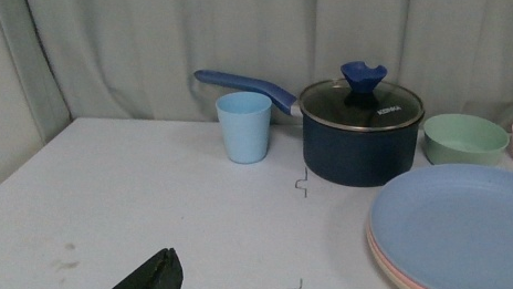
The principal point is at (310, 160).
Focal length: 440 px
Prompt: In centimeters, what is the displacement from the camera's optical center to the light blue cup? Use the axes x forward, y right, z down.
Response: (63.7, -9.7, -7.3)

